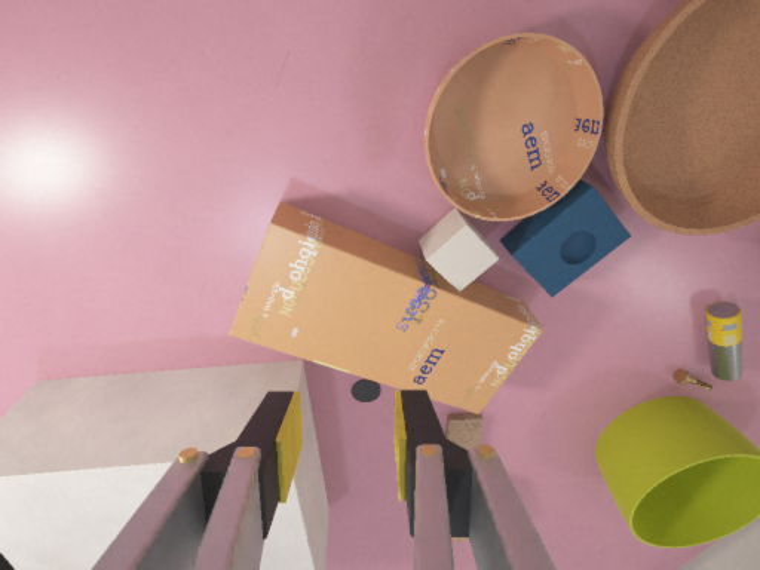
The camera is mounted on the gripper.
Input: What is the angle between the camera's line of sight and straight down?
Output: approximately 29 degrees
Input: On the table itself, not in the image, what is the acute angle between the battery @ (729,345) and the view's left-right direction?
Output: approximately 65 degrees
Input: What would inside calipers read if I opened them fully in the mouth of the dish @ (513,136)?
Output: approximately 3.8 in
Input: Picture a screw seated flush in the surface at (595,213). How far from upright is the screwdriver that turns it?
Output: approximately 0 degrees
